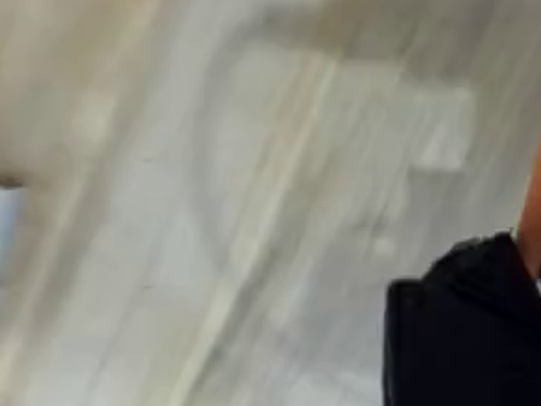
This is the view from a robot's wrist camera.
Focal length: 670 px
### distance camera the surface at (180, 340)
0.350 meters

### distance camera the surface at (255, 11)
0.302 meters

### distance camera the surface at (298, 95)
0.305 meters

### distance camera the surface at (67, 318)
0.366 meters

